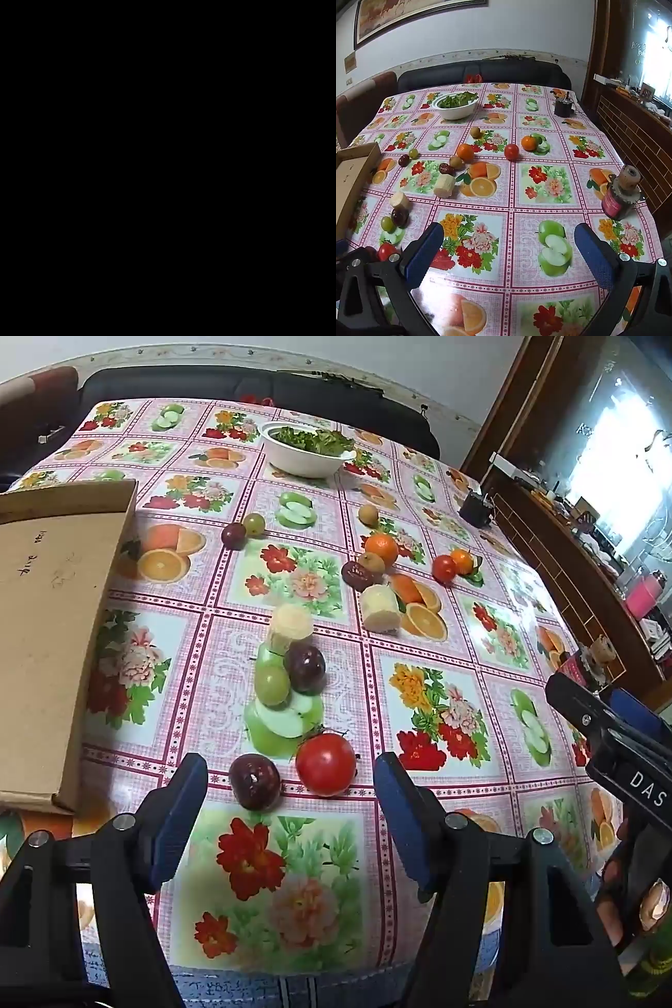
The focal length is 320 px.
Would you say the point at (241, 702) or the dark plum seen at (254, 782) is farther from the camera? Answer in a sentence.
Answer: Of the point at (241, 702) and the dark plum seen at (254, 782), the camera is farther from the point at (241, 702).
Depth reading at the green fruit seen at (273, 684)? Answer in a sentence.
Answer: From the viewpoint of this photo, the green fruit seen at (273, 684) is 18.4 cm away.
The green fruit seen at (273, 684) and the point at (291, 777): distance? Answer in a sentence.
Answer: The distance of the green fruit seen at (273, 684) from the point at (291, 777) is about 5.6 cm.
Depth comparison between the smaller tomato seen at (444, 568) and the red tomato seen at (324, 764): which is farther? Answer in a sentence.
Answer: Comparing the smaller tomato seen at (444, 568) with the red tomato seen at (324, 764), the object at greater depth is the smaller tomato.
